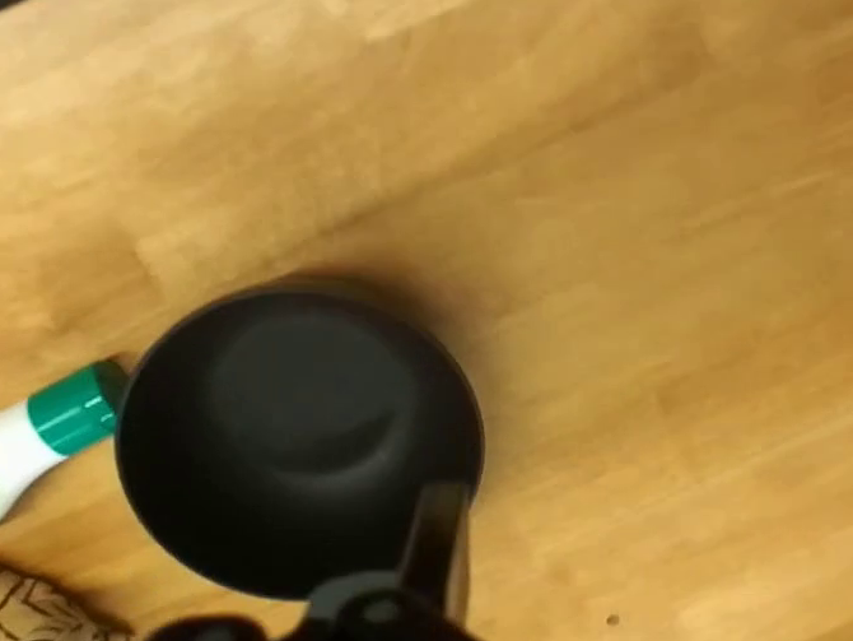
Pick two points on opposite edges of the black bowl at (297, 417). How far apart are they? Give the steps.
Real size ≈ 16.0 cm
Opposite edges: (175, 557), (405, 323)
Size in pixels = √((405 − 175)² + (557 − 323)²) = 328 px
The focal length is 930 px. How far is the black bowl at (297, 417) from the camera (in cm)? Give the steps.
Depth = focal length × real size ÷ size in pixels = 930 × 16.0 ÷ 328 = 45.4 cm
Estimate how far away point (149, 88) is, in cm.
42.3
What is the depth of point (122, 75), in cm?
41.9
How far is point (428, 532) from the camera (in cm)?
13.8
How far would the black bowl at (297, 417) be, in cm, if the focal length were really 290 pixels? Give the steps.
Depth = focal length × real size ÷ size in pixels = 290 × 16.0 ÷ 328 = 14.1 cm
